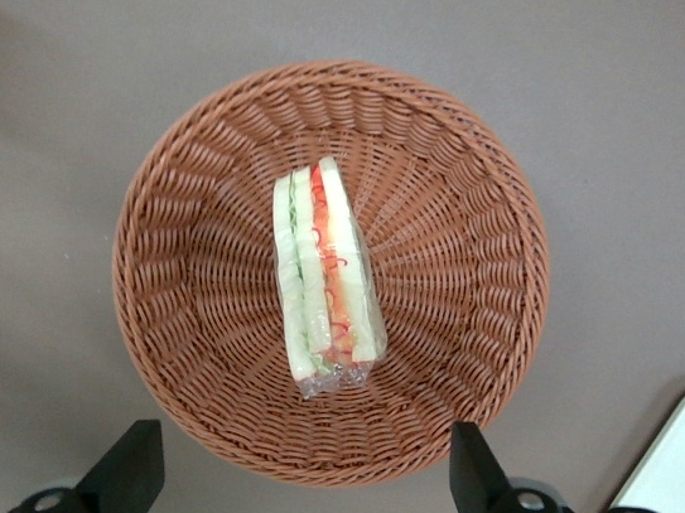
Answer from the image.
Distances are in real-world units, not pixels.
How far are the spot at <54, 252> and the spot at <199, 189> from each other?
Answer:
About 136mm apart.
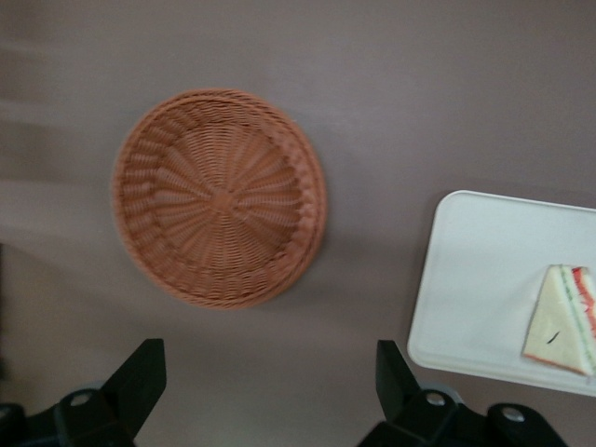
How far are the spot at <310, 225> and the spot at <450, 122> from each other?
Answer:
About 233mm apart.
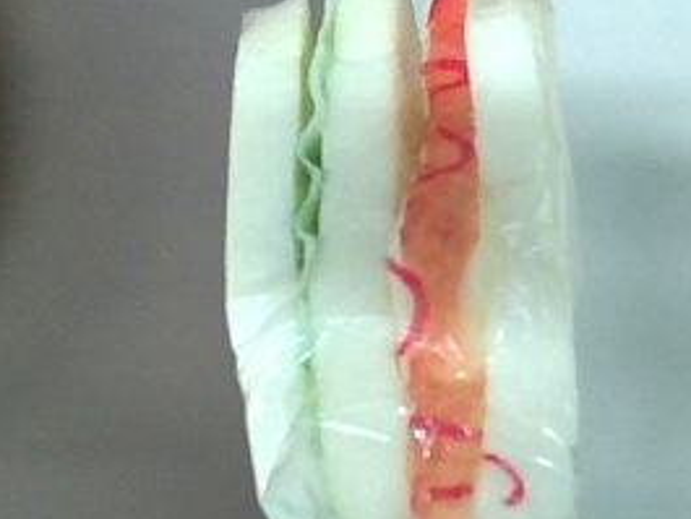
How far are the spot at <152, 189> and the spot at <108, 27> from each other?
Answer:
About 59mm apart.
